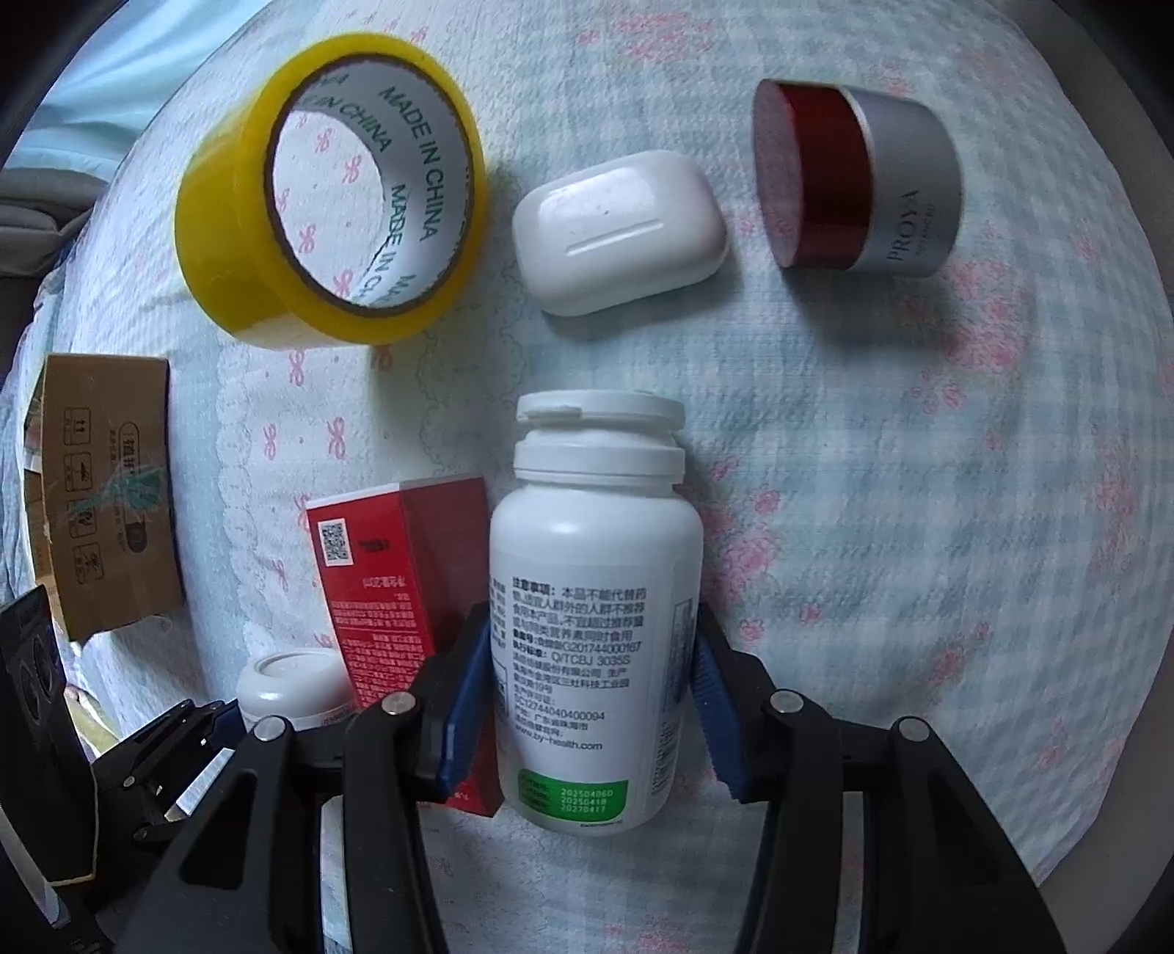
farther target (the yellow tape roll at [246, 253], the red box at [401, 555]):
the red box
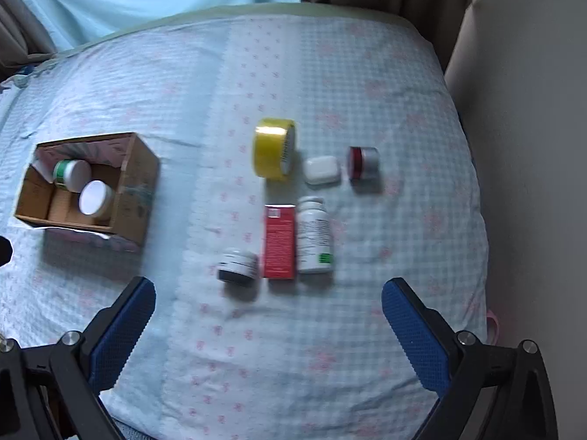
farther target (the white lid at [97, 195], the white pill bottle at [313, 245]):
the white lid
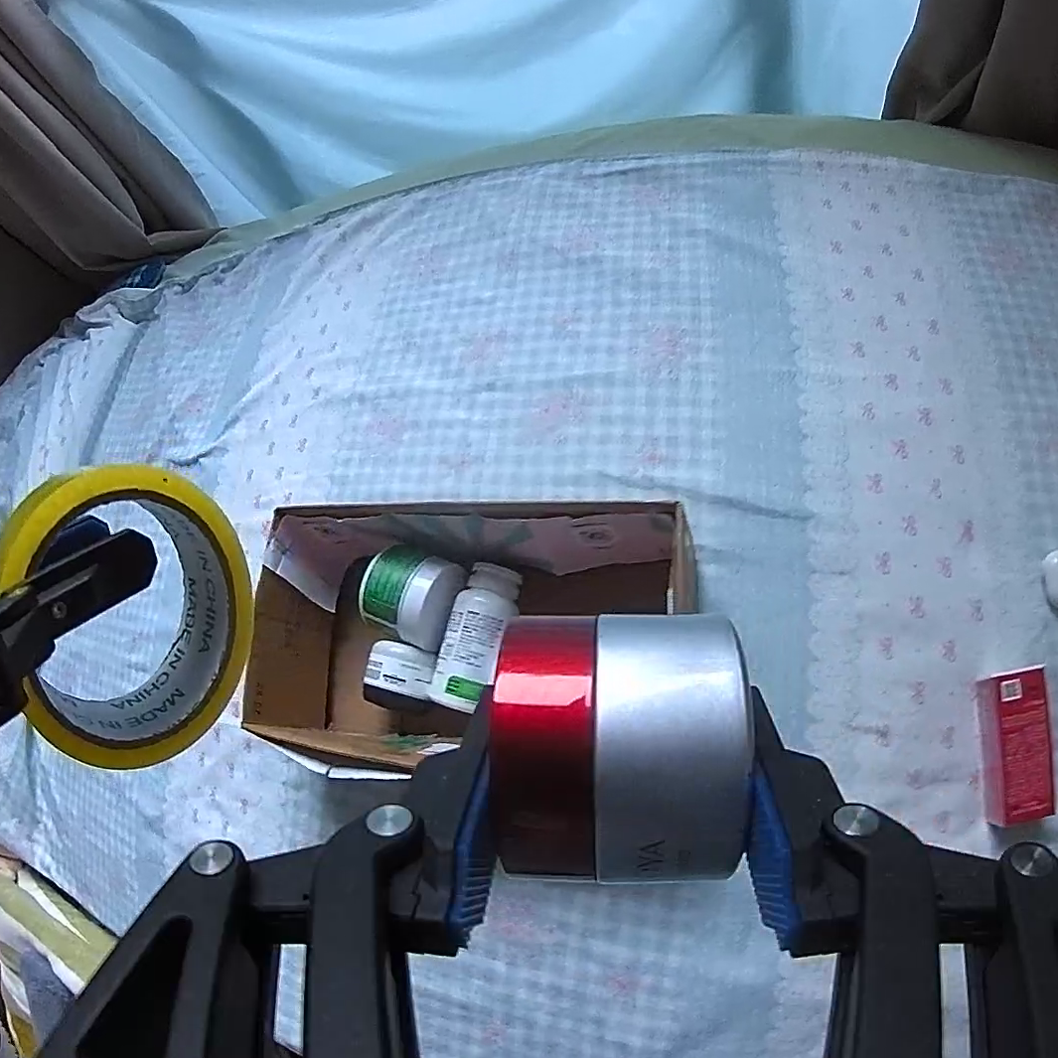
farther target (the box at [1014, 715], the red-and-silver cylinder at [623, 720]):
the box
